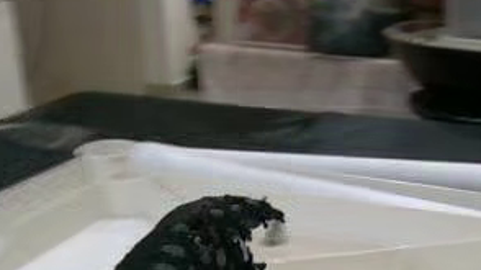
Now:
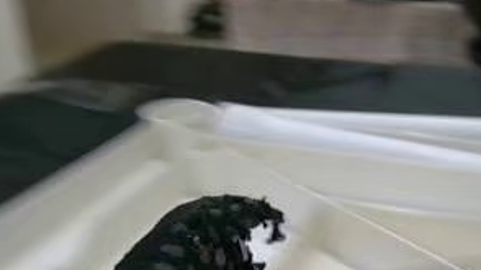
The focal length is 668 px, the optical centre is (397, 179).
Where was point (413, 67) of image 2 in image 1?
[341, 116]
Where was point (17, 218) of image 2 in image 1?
out of view
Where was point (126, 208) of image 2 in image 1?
[44, 222]
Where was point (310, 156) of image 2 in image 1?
[204, 184]
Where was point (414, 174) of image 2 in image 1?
[288, 199]
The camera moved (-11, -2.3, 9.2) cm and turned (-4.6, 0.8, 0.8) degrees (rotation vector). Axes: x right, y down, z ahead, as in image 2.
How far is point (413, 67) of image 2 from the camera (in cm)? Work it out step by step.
Same point in image 1: (341, 116)
Lens distortion: small
Corrected for the turn = (341, 116) rotated by (4.6, -0.8, -0.8) degrees = (330, 62)
Disparity in x = 330 - 413 = -83 px
Pixels from centre = 330 - 397 = -67 px
Depth = (focal length * move right - pixels from centre * move ahead) / disparity = (668 * (-11) - (-67) * 9.2) / (-83) = (-7348 - (-616.4)) / (-83) = -6731.6 / (-83) = 81.1 cm
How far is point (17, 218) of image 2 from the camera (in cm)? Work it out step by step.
Same point in image 1: out of view, so can't triangulate
Estimated depth ≈ 37.3 cm
